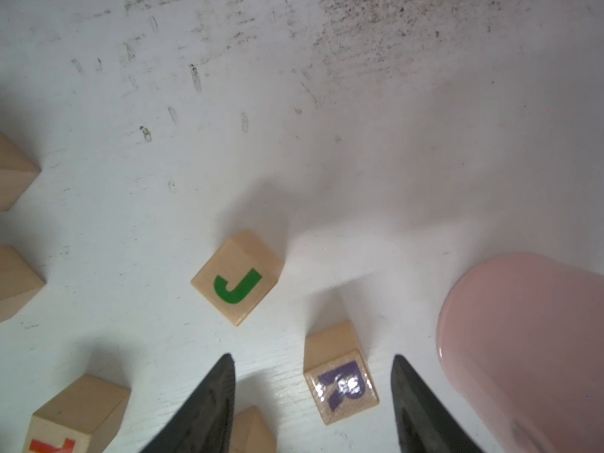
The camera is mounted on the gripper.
the pink cup seen at 552,353 distance from viewpoint	8.5 centimeters
nearer the camera, the point at 333,214 or the point at 420,388	the point at 420,388
the point at 35,223 depth estimate	14.8 centimeters
the point at 371,194 depth from viewpoint	14.0 centimeters
distance from camera to the point at 142,116	14.1 centimeters
measured depth of the point at 376,159	13.8 centimeters
